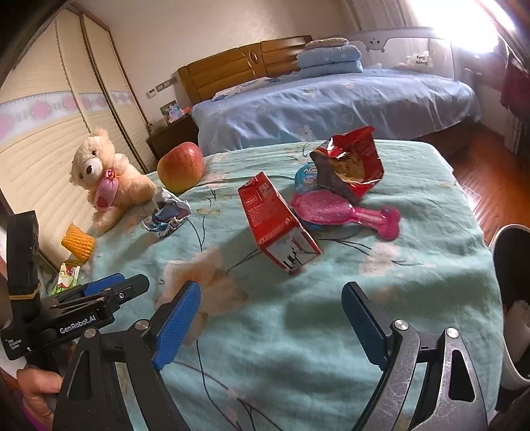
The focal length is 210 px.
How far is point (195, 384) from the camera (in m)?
0.114
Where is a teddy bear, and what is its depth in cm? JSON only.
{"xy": [115, 184], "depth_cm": 33.0}
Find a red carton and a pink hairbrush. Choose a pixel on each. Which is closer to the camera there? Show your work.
Red carton: at (278, 234), depth ≈ 13.6 cm
Pink hairbrush: at (319, 207), depth ≈ 18.5 cm
Compare the depths: 13.6 < 18.5
Answer: red carton
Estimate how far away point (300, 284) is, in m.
0.154
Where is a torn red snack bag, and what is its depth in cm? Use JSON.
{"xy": [348, 165], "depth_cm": 19.1}
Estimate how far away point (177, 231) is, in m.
0.263
